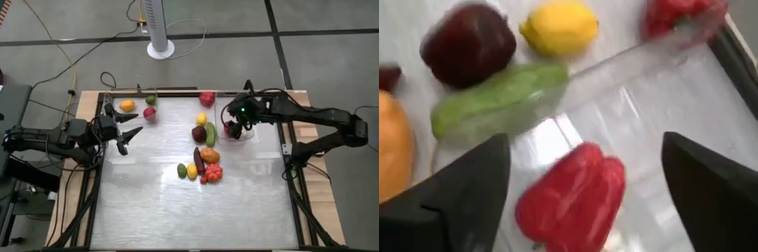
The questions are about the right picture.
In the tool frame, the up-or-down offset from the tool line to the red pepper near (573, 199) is 9.0 cm down.
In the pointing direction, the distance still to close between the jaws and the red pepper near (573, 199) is 8.4 cm.
